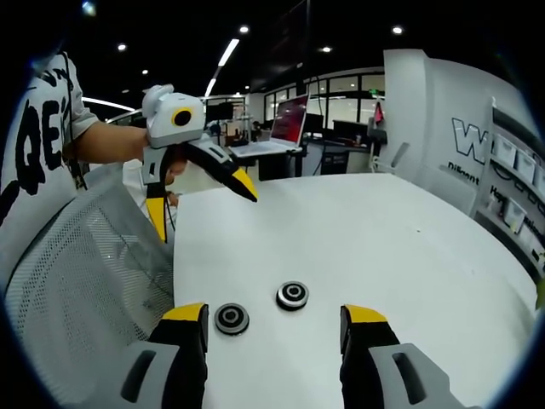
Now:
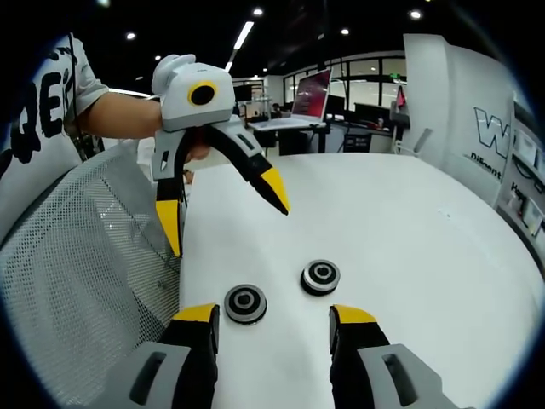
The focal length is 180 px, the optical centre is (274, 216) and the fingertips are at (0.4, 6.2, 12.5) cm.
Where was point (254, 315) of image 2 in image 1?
[239, 327]
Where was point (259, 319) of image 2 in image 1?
[243, 331]
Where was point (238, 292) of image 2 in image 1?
[225, 310]
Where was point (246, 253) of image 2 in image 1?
[229, 275]
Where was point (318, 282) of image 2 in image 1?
[290, 300]
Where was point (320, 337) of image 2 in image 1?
[295, 345]
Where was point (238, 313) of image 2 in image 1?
[226, 326]
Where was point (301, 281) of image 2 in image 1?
[277, 299]
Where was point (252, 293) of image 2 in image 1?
[236, 310]
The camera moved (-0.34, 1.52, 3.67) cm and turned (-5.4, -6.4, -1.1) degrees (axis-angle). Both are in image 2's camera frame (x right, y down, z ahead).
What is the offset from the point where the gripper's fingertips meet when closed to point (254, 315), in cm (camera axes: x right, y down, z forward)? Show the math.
In image 1: (239, 327)
Lens distortion: too large to triangulate
Estimated depth ≈ 15.1 cm
Right of the camera ≈ -1.9 cm
Down from the camera ≈ 9.3 cm
Offset = (right, down, depth) - fingertips = (-1.9, 9.3, 15.1) - (0.4, 6.2, 12.5) = (-2.3, 3.1, 2.6) cm
Would closing now pinch that exact spot? no
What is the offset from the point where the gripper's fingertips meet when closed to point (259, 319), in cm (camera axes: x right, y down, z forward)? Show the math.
In image 1: (243, 331)
Lens distortion: too large to triangulate
Estimated depth ≈ 15.6 cm
Right of the camera ≈ -1.5 cm
Down from the camera ≈ 10.2 cm
Offset = (right, down, depth) - fingertips = (-1.5, 10.2, 15.6) - (0.4, 6.2, 12.5) = (-1.9, 4.0, 3.1) cm
Would closing now pinch that exact spot? no
